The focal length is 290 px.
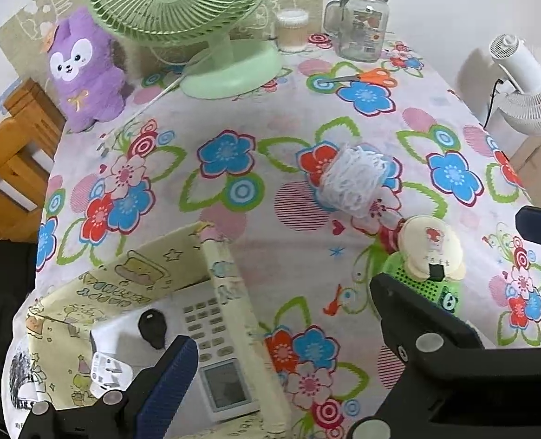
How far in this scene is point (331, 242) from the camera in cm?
27.9

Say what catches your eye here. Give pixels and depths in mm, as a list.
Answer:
- yellow box (223, 281): 174 mm

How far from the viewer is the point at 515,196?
0.282m

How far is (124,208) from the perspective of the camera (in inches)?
13.07

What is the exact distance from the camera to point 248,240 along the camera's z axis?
0.290 metres

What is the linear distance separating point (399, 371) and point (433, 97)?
40.5cm

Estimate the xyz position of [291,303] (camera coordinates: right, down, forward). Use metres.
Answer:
(0.019, 0.077, 0.256)

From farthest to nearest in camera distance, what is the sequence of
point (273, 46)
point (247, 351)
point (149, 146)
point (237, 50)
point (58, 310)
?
1. point (273, 46)
2. point (237, 50)
3. point (149, 146)
4. point (58, 310)
5. point (247, 351)

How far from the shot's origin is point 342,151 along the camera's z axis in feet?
1.002

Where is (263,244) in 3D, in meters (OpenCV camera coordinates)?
(-0.007, 0.025, 0.286)

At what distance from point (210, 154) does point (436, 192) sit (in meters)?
0.279

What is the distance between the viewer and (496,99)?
519mm

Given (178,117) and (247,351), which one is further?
(178,117)

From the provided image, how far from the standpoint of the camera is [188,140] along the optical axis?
37.0 centimetres

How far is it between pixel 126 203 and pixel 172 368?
0.300 metres

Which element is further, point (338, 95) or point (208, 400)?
point (338, 95)

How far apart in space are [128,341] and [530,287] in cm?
45.8

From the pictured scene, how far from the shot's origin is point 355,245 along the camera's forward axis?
0.275 meters
